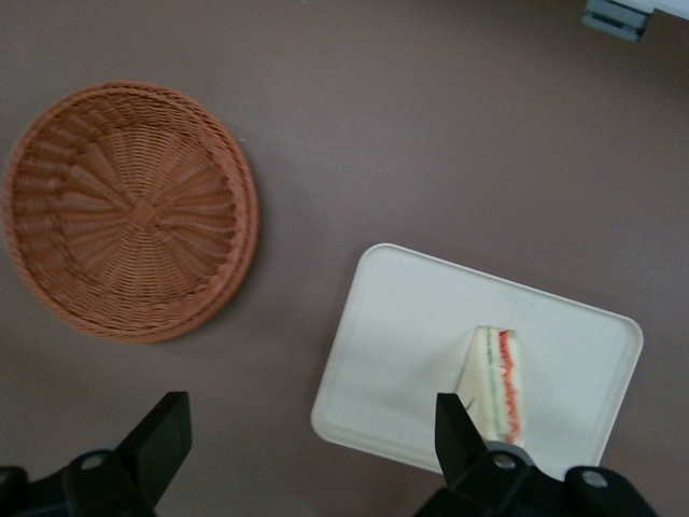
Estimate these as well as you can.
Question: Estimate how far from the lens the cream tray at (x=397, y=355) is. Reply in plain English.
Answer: 54 cm, roughly.

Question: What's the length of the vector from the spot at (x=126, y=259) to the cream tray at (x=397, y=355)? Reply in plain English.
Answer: Estimated: 36 cm.

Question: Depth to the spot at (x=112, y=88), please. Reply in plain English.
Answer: Approximately 45 cm.

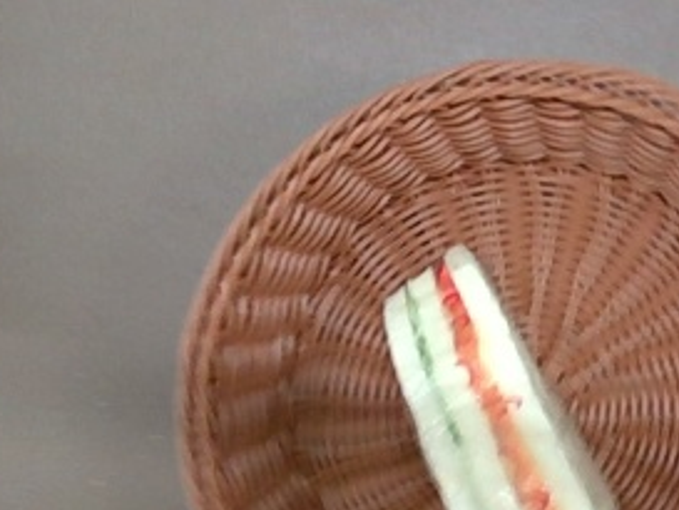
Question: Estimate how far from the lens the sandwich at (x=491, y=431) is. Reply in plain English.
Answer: 35 cm, roughly.

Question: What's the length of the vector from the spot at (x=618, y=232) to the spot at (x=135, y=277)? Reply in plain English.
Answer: Estimated: 23 cm.

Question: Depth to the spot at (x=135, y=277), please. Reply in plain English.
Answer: Approximately 48 cm.

